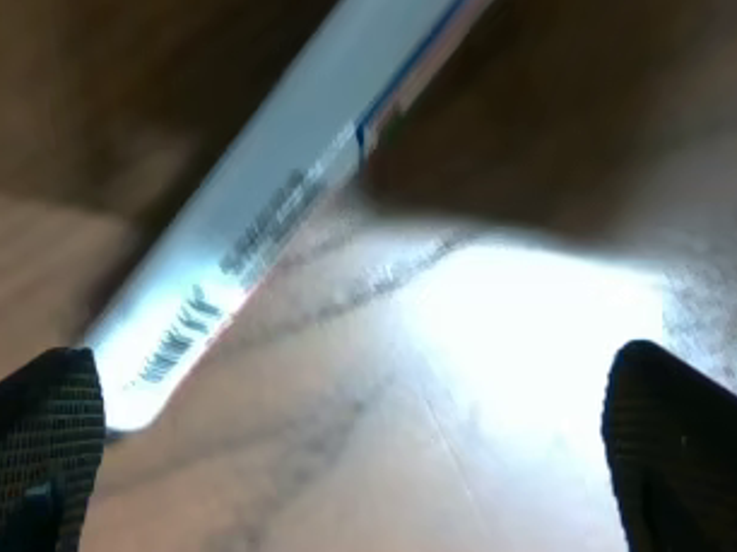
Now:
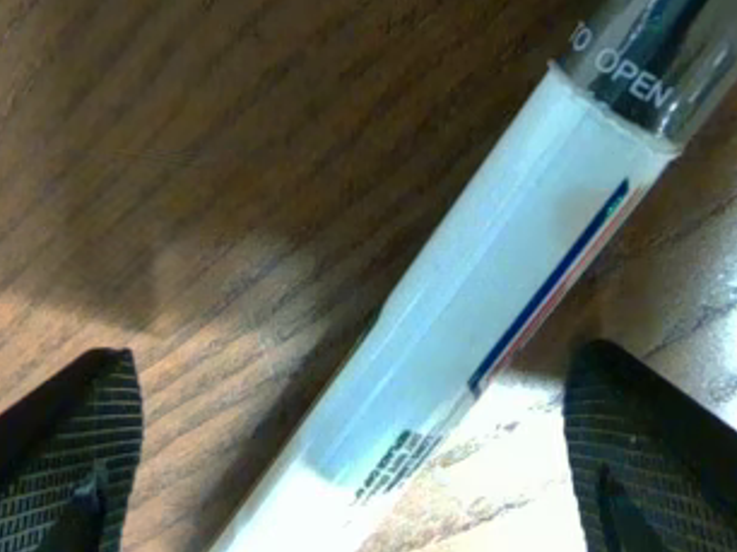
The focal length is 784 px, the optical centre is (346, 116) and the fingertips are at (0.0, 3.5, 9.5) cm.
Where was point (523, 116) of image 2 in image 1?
out of view
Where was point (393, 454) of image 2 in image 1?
[283, 196]
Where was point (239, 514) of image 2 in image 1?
[121, 296]
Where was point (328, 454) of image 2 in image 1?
[219, 205]
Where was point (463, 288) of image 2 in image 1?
[362, 35]
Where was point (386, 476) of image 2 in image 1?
[275, 220]
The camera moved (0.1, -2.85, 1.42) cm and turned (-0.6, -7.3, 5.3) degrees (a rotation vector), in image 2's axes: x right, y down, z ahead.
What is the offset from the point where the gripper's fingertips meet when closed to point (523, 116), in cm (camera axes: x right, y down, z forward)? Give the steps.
Match in image 1: out of view, so can't triangulate
Depth by eye ≈ 7.7 cm
Right of the camera = (x - centre x) * depth / focal length = (523 - 346) * 7.7 / 784 = 1.7 cm
Down from the camera = (y - centre y) * depth / focal length = (116 - 116) * 7.7 / 784 = 0.0 cm
Offset = (right, down, depth) - fingertips = (1.7, 0.0, 7.7) - (0.0, 3.5, 9.5) = (1.7, -3.5, -1.8) cm
Between the fingers? no
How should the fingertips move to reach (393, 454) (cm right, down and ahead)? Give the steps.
Match in image 1: (283, 196)
Lens distortion: small
Without the rotation = (283, 196) rotated by (0.6, 7.3, -5.3) degrees = (390, 188)
Shift in y = 188 - 454 = -266 px
Pixels from centre = 188 - 116 = 72 px
Depth = (focal length * move down - pixels from centre * move ahead) / shift = (784 * (-2.85) - 72 * 1.42) / (-266) = (-2234.4 - 102.24) / (-266) = -2336.64 / (-266) = 8.8 cm
Right of the camera = (x - centre x) * depth / focal length = (393 - 346) * 8.8 / 784 = 0.5 cm
Down from the camera = (y - centre y) * depth / focal length = (454 - 116) * 8.8 / 784 = 3.8 cm
Offset = (right, down, depth) - fingertips = (0.5, 3.8, 8.8) - (0.0, 3.5, 9.5) = (0.5, 0.3, -0.7) cm
Between the fingers? yes
